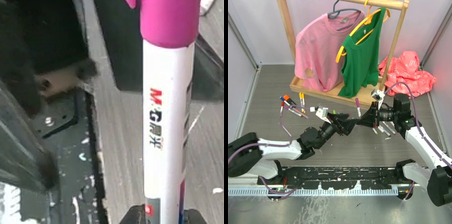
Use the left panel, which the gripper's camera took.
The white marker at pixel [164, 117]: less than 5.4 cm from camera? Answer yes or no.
no

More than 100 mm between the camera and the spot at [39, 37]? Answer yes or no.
yes

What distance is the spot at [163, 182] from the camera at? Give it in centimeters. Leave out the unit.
10.1

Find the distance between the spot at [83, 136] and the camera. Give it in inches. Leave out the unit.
20.0

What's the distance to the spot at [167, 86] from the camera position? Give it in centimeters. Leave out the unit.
8.8

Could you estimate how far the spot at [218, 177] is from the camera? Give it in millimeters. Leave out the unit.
374

